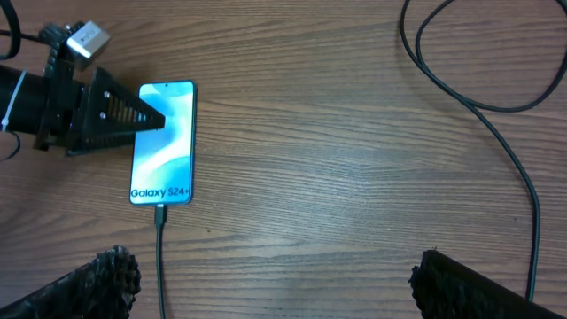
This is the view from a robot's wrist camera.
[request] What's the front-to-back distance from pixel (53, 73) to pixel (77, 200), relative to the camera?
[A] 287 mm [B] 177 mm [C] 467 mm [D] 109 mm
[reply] D
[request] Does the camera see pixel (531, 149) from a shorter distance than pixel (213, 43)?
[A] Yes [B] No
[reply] A
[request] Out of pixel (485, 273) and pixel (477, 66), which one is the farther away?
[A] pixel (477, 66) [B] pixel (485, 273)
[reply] A
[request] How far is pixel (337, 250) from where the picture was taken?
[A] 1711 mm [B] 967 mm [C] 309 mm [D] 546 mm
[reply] C
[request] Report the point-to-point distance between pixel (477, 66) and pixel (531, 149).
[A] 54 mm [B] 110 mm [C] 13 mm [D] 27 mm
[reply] B
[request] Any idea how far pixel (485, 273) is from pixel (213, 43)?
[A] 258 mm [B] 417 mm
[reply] B
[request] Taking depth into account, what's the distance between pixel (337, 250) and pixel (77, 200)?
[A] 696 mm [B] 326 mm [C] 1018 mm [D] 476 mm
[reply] B
